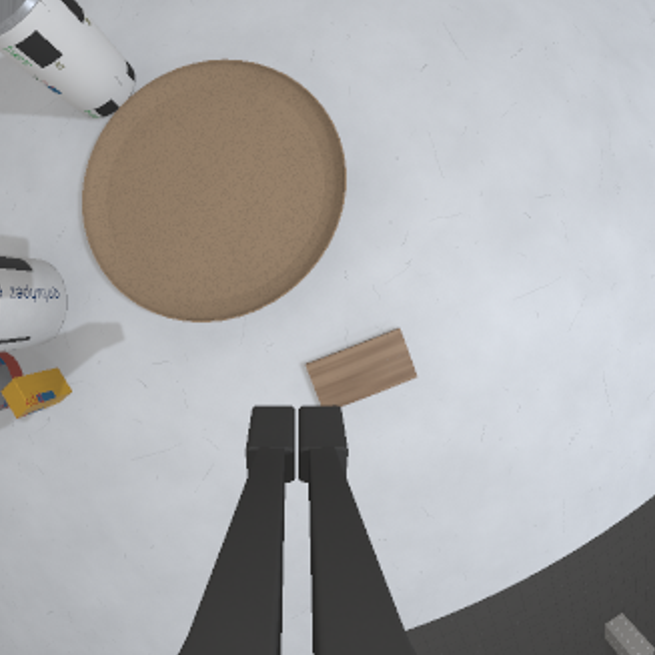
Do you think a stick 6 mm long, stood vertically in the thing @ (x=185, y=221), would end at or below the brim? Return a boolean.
True
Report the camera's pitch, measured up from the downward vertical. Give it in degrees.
3 deg.
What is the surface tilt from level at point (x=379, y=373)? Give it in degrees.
0 deg.
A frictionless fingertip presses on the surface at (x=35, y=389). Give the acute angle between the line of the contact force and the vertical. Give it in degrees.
90 deg.
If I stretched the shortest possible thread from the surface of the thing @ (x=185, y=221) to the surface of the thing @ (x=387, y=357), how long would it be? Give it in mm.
45 mm.
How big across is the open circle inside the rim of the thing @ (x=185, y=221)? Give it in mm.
180 mm.
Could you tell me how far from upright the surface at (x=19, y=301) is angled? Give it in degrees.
0 deg.
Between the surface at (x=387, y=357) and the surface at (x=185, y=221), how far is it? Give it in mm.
159 mm.
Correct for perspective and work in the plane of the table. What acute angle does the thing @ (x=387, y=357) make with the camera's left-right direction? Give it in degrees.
21 deg.
